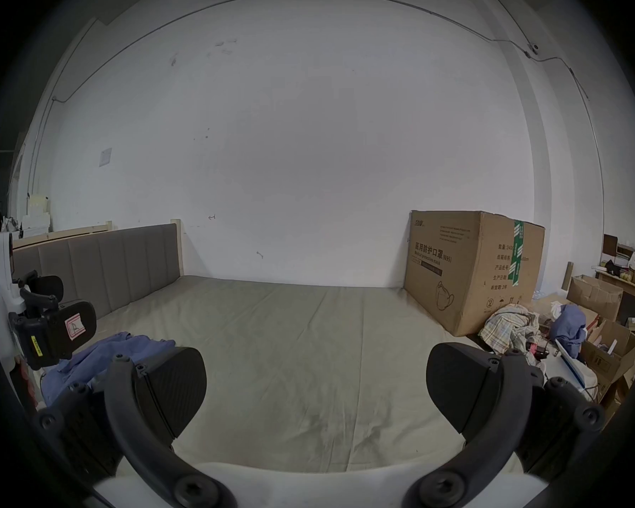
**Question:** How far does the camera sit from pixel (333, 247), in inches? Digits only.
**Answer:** 47.8

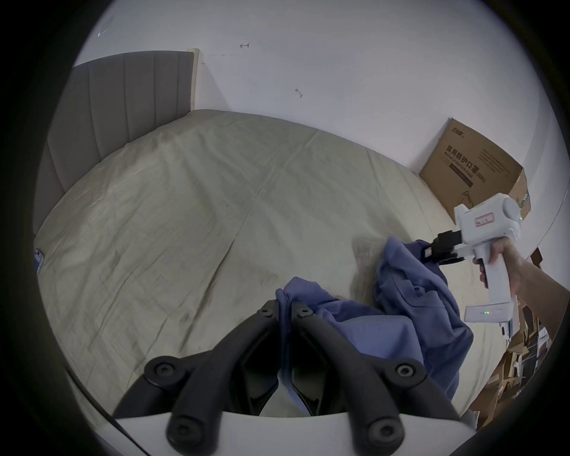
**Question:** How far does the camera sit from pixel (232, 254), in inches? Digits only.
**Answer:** 8.5

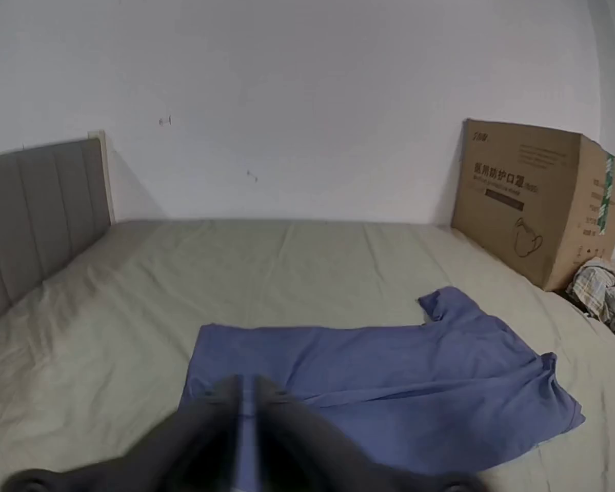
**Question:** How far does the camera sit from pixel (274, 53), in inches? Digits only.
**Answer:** 36.4

